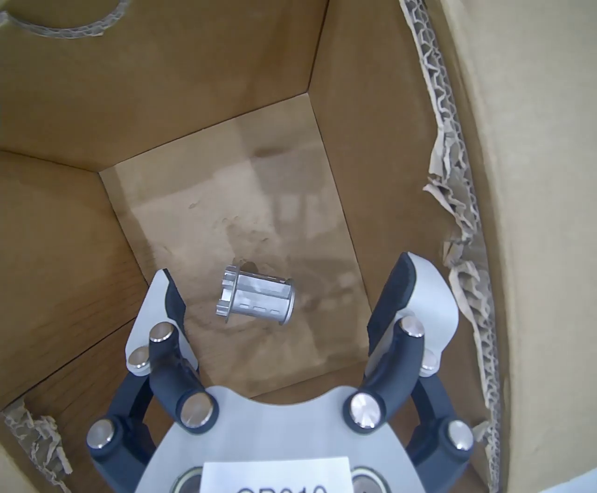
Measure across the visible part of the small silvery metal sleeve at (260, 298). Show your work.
Physical size ≈ 6.2 cm
Opposite edges: (222, 290), (293, 306)
Apparent size = √((293 - 222)² + (306 - 290)²) = 73 px
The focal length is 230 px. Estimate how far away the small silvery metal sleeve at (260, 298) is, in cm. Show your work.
Depth = focal length · physical size / apparent size = 230 · 6.2 / 73 = 19.5 cm
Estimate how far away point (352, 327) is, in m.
0.246
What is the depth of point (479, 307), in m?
0.090
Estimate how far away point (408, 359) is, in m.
0.068
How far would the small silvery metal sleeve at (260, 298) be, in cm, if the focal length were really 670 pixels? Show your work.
Depth = focal length · physical size / apparent size = 670 · 6.2 / 73 = 56.9 cm
